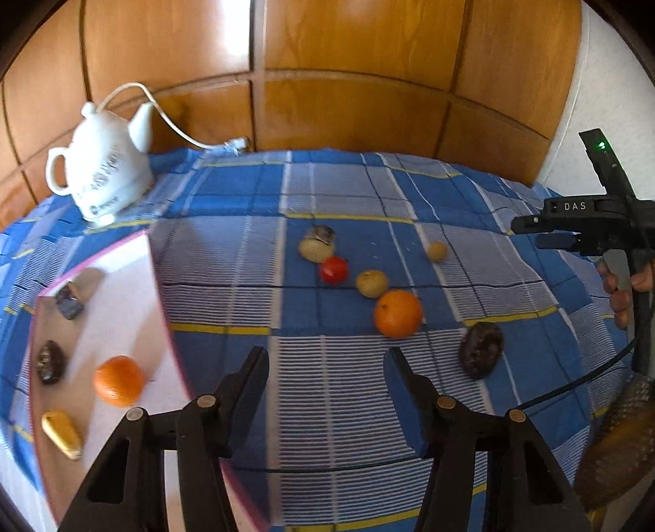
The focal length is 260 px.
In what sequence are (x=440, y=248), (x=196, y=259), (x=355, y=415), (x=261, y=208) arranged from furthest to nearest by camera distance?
(x=261, y=208) > (x=440, y=248) > (x=196, y=259) > (x=355, y=415)

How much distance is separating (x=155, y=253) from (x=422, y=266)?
0.984 feet

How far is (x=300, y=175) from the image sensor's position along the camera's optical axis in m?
0.373

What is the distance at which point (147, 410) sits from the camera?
0.430ft

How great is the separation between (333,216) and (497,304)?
22.0 centimetres

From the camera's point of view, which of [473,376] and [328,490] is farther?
[473,376]

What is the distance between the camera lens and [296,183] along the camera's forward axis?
0.357 metres

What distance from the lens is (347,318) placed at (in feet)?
0.696

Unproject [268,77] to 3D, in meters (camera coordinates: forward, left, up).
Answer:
(0.357, 0.103, 0.341)

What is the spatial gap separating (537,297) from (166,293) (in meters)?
0.427

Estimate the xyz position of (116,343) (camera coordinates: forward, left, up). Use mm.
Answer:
(162, 189, -65)

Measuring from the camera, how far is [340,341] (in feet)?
0.643

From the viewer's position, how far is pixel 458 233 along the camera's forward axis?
314 millimetres

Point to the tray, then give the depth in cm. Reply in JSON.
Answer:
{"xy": [124, 306], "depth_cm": 18.8}

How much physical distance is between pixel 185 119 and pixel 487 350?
1.894 feet

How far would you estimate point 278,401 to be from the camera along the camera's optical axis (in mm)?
156

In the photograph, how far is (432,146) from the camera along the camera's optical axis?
0.483 meters

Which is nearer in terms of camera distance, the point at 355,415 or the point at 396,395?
the point at 396,395
